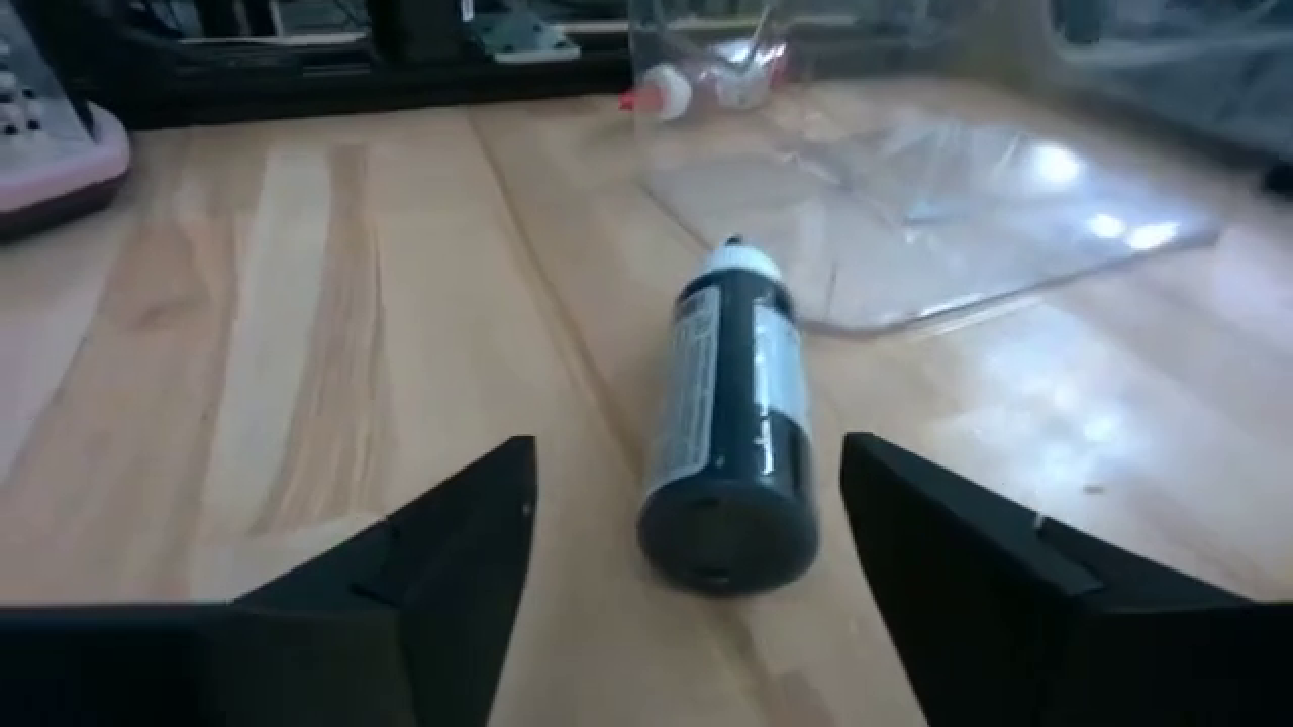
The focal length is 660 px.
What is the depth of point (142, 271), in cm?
22.5
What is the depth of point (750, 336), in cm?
15.4
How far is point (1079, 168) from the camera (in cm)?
33.5
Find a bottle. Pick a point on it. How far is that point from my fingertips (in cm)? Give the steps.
Where the fingertips would meet: pixel (708, 471), depth ≈ 10.9 cm
Bottle: pixel (730, 507), depth ≈ 12.1 cm
Forward = object depth - fingertip depth = 12.1 - 10.9 = 1.2 cm
Right of the fingertips ≈ 0.5 cm
Down from the fingertips ≈ 0.9 cm
Total distance = √(forward² + right² + down²) = √(1.2² + 0.5² + 0.9²) = 1.6 cm
